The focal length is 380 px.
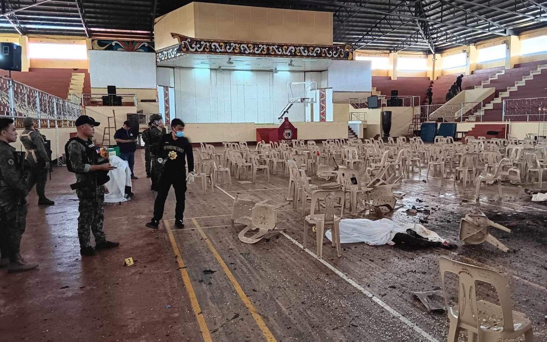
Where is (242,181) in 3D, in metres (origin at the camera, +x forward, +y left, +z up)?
(10.23, 0.84, -0.28)

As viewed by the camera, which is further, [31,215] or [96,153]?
[31,215]

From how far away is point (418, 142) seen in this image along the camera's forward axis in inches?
566

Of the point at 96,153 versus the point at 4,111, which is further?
the point at 4,111

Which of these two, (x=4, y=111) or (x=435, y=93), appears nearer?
(x=4, y=111)

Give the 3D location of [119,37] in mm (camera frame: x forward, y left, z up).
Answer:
(26828, 10750, 9304)

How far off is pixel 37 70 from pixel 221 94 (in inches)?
503

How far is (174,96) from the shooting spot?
84.6 feet

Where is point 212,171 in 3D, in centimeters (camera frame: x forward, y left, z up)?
(914, 145, -2)

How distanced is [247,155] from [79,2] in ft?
52.4

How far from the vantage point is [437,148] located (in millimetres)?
11500

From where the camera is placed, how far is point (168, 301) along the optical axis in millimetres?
3398

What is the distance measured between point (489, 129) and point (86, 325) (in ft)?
72.2

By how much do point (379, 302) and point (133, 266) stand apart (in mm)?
2613

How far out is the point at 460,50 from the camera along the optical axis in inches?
1347

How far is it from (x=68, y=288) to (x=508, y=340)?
375 centimetres

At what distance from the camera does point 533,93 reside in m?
23.5

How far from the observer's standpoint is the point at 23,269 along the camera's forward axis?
411 cm

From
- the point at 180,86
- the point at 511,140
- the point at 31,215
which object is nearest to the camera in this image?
the point at 31,215

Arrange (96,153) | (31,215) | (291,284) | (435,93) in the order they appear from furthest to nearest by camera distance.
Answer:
(435,93) → (31,215) → (96,153) → (291,284)

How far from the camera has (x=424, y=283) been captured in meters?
3.70

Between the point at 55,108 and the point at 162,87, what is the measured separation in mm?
11656

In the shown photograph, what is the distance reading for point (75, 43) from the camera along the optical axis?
2781cm
